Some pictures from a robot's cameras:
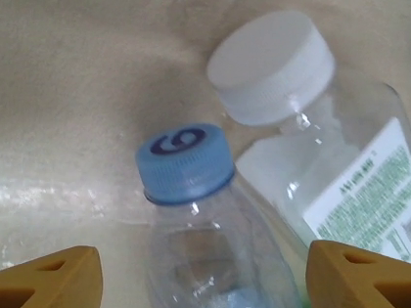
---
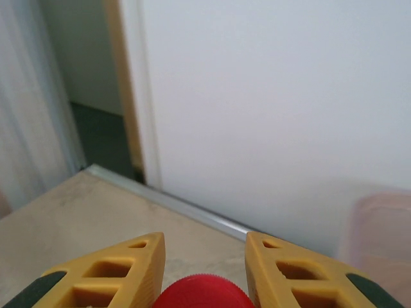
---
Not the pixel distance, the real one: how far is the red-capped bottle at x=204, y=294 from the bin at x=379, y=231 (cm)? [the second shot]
Close to 30.9 cm.
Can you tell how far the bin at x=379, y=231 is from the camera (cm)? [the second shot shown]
28.7 cm, roughly.
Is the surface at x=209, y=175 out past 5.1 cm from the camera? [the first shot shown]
Yes
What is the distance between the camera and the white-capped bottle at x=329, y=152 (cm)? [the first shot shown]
Roughly 14.3 cm from the viewpoint.
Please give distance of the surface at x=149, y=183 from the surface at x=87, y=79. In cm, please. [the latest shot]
270.4 cm or so.
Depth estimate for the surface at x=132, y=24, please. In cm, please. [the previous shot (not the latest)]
Roughly 12.6 cm.
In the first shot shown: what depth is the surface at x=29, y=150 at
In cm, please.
Maybe 12.7 cm.
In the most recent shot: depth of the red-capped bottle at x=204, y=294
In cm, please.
About 5.9 cm from the camera.
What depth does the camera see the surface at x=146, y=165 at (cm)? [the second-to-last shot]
The camera is 12.1 cm from the surface at x=146, y=165.
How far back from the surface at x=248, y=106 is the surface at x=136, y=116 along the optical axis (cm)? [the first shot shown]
Around 2.1 cm, I think.
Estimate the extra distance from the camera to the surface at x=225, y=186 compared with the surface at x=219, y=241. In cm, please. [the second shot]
The surface at x=225, y=186 sits 61.5 cm further back.
